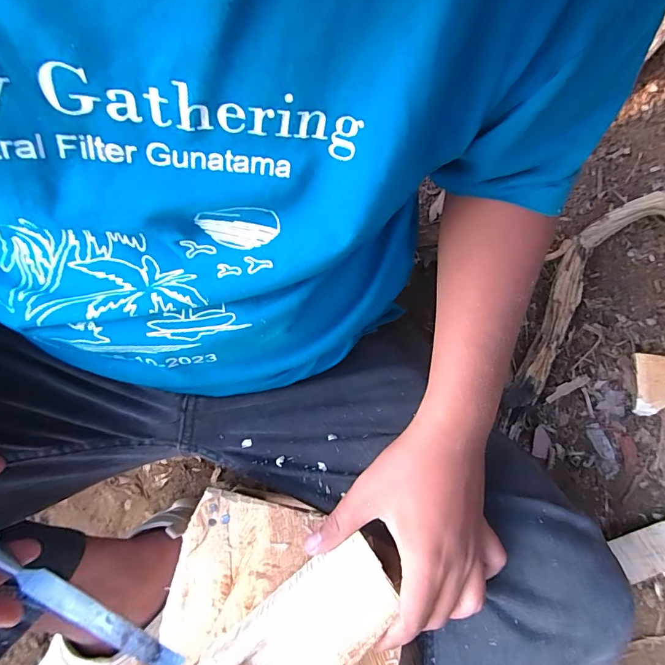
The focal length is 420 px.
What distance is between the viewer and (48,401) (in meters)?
0.320

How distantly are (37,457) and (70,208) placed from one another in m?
0.207

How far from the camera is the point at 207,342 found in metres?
0.258

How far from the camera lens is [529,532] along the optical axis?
0.313m

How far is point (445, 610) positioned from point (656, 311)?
59.0 cm

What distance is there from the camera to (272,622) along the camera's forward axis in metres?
0.267

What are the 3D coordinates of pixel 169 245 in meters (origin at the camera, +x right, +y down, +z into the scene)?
(-0.085, -0.045, 0.239)

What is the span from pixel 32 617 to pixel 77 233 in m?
0.327

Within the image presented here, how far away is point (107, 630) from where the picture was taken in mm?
231

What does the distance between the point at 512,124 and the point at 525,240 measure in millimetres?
88

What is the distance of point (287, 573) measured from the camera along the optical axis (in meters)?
0.314

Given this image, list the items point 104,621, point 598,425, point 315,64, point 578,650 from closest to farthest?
1. point 315,64
2. point 104,621
3. point 578,650
4. point 598,425

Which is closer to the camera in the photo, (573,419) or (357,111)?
(357,111)

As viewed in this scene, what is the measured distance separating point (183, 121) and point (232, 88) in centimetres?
2.6

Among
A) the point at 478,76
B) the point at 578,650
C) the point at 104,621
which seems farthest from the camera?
the point at 578,650

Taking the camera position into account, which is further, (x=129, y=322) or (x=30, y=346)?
(x=30, y=346)

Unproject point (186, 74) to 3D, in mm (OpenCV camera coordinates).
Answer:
(-54, -97, 176)

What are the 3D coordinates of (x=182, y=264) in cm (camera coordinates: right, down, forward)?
(-8.0, -3.5, 24.3)

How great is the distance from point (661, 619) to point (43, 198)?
75.1 cm

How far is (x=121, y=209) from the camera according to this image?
214mm

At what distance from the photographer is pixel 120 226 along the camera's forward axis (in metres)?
0.219

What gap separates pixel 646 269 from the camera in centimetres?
63.3

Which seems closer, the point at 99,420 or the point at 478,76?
the point at 478,76
